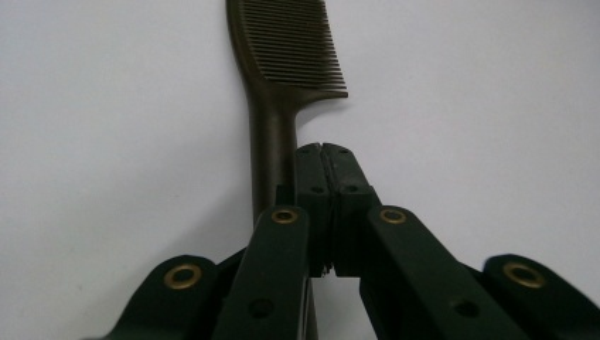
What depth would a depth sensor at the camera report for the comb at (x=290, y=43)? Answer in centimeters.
14.9

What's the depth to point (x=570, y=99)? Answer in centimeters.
16.8

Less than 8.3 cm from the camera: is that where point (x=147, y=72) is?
No

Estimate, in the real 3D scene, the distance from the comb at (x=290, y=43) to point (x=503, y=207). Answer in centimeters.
12.5

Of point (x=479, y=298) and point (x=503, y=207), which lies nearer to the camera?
point (x=479, y=298)

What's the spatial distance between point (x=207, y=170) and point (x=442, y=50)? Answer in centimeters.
14.0

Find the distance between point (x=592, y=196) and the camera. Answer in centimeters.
14.9

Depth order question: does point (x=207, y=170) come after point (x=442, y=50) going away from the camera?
No

